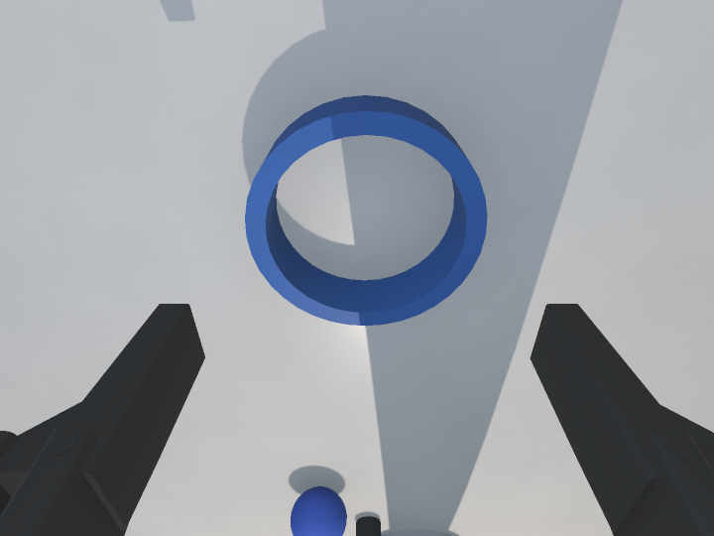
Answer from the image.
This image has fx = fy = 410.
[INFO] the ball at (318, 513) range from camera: 27.2 centimeters.
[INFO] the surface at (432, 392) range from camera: 24.2 centimeters.
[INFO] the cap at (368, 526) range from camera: 32.0 centimeters.
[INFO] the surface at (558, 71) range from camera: 14.5 centimeters.
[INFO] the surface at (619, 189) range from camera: 16.9 centimeters.
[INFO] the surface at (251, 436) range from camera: 26.7 centimeters.
